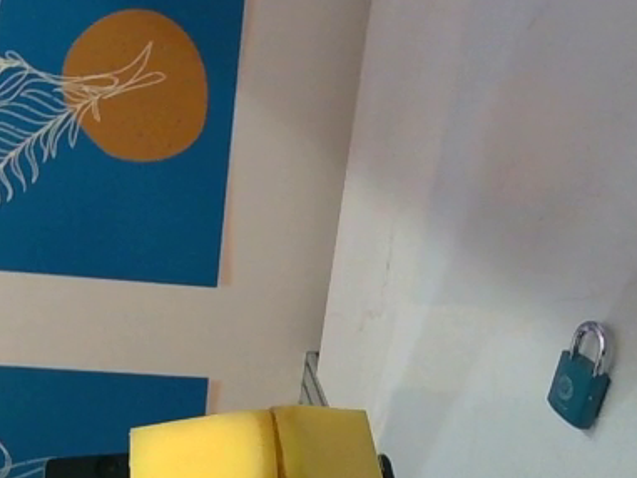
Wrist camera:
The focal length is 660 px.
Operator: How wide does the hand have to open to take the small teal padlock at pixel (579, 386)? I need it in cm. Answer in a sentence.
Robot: For the small teal padlock at pixel (579, 386), the width is 2.1 cm.
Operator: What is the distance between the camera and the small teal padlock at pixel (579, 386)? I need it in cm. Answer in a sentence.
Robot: Along the camera's viewing axis, the small teal padlock at pixel (579, 386) is 26.4 cm out.
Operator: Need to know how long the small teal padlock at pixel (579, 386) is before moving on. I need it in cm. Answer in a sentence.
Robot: The overall length of the small teal padlock at pixel (579, 386) works out to 4.2 cm.
